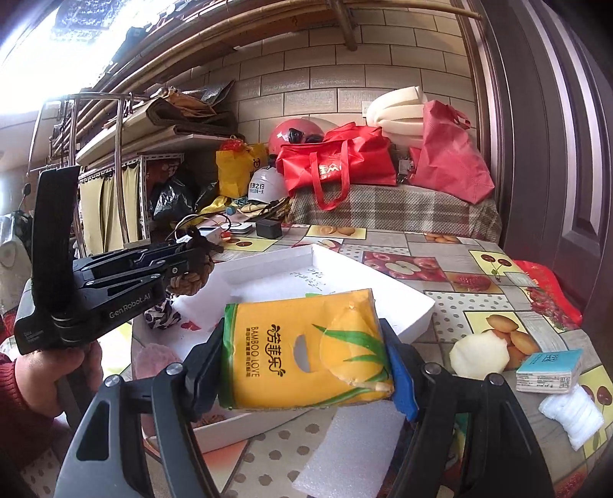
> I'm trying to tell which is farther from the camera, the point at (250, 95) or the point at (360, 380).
The point at (250, 95)
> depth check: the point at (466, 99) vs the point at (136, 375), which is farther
The point at (466, 99)
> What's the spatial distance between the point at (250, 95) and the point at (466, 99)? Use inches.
43.6 inches
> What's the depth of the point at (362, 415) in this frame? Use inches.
6.1 inches
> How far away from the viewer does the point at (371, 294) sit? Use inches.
4.3 inches
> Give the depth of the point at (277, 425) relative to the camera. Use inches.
5.9 inches
